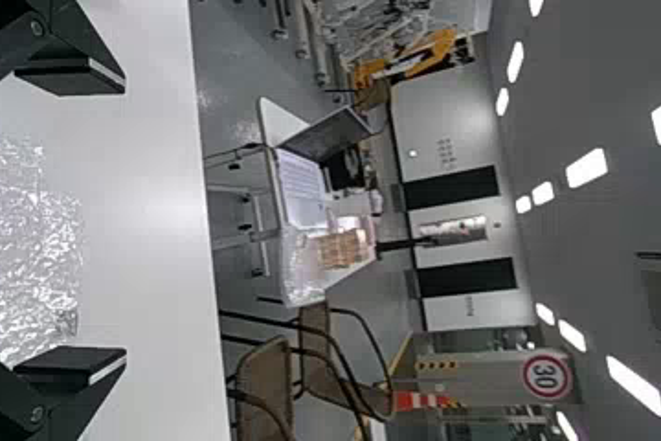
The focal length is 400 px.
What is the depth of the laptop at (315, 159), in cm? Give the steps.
Real size ≈ 32.9 cm
Endpoints: (287, 215), (341, 109)
Size in the image = √((341 − 287)² + (215 − 109)²) = 119 px
Distance from the camera = focal length × real size ÷ size in the image = 400 × 32.9 ÷ 119 = 110.6 cm
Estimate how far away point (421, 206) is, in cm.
1002.7
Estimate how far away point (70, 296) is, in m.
0.332
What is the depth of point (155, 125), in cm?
51.6
